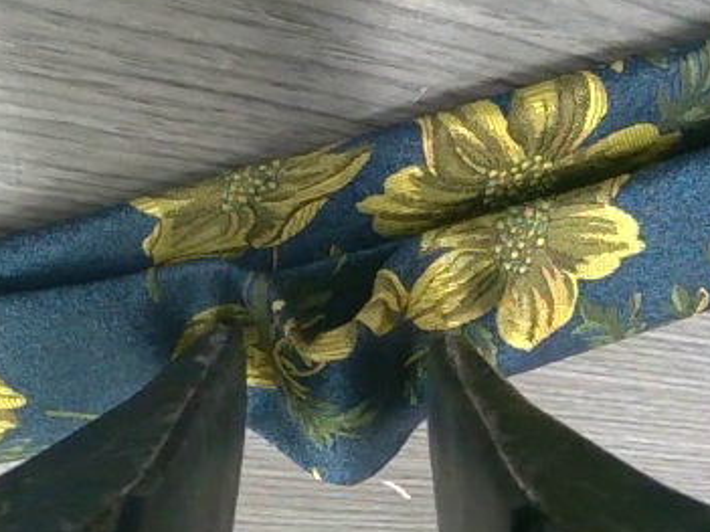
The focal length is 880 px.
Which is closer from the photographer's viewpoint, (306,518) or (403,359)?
(403,359)

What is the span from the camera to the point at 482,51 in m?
0.130

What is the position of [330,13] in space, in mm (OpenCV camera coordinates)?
(-3, -35, 122)

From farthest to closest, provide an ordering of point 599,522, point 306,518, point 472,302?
point 306,518 > point 472,302 > point 599,522

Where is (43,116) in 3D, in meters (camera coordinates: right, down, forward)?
(-0.044, -0.021, 0.123)

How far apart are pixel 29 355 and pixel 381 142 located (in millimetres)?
63

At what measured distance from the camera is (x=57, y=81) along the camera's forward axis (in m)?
0.120

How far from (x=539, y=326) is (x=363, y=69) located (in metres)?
0.057

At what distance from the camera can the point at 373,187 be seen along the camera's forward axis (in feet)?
0.445

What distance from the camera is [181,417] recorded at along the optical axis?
4.01 inches

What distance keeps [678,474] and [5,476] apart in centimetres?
17.6

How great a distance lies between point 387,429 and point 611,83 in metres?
0.069

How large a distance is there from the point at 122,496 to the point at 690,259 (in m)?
0.111

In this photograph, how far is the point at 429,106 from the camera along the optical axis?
0.442 ft

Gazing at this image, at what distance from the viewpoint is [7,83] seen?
0.390 feet

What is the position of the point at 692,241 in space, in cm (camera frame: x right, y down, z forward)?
(5.8, -0.4, 15.0)

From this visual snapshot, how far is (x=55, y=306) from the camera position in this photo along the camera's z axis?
0.133 m

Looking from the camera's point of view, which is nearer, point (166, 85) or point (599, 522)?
point (599, 522)

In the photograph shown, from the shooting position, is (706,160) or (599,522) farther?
(706,160)

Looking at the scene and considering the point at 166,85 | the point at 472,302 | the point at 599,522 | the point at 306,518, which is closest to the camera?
the point at 599,522

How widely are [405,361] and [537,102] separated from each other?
0.048 meters

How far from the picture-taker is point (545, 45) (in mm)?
131

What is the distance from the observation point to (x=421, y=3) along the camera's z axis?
0.123 metres
